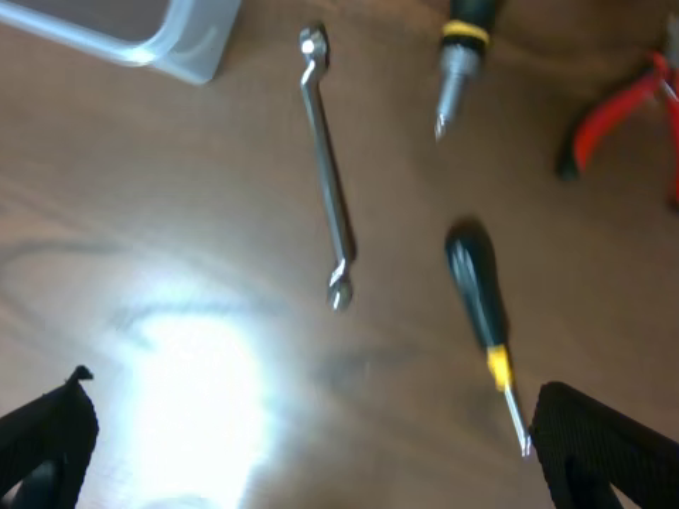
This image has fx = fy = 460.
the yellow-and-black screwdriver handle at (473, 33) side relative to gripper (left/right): right
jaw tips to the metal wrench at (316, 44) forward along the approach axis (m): 0.224
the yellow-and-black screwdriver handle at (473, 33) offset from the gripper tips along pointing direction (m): 0.196
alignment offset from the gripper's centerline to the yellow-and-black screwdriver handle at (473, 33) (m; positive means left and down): -0.085, -0.077
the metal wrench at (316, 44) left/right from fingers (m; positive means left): -0.002
